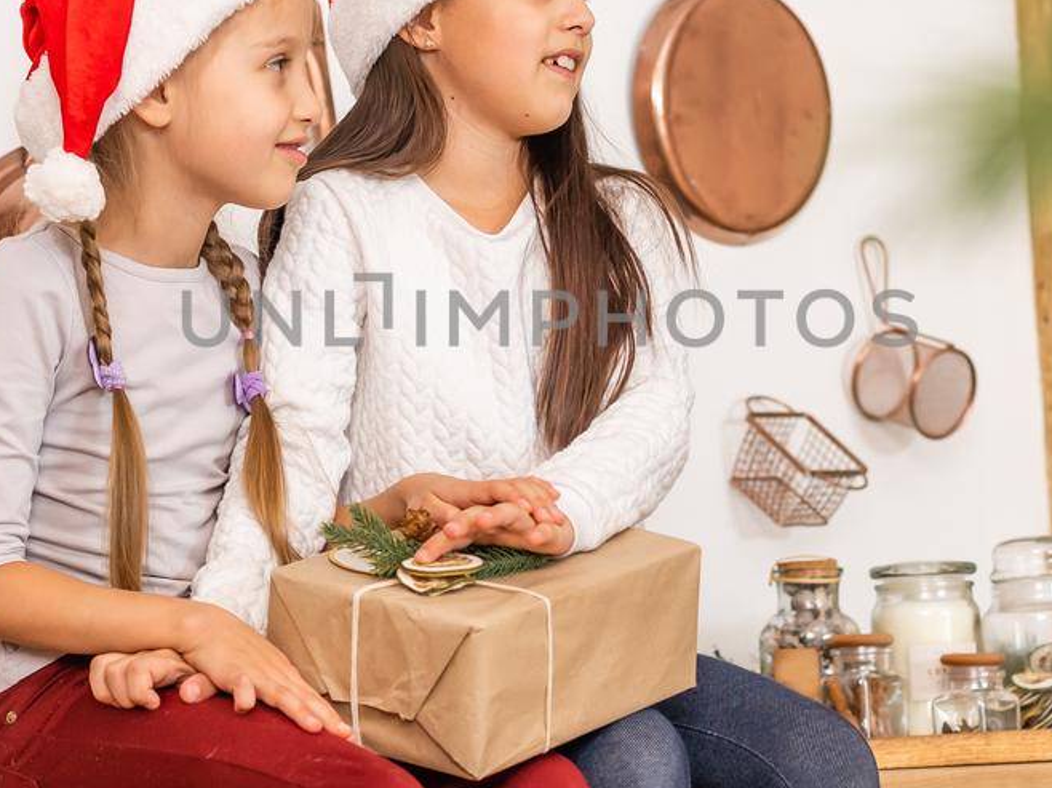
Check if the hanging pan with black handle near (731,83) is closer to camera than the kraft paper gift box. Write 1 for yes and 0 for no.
0
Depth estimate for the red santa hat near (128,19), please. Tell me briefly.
Looks like 8.4 feet.
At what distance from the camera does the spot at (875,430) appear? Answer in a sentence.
The spot at (875,430) sits about 10.6 feet away.
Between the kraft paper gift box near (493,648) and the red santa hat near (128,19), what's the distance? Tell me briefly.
Close to 1.8 feet.
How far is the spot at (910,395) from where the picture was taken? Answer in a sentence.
The camera is 10.6 feet from the spot at (910,395).
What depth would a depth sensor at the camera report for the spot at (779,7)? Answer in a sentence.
The spot at (779,7) sits about 10.6 feet away.
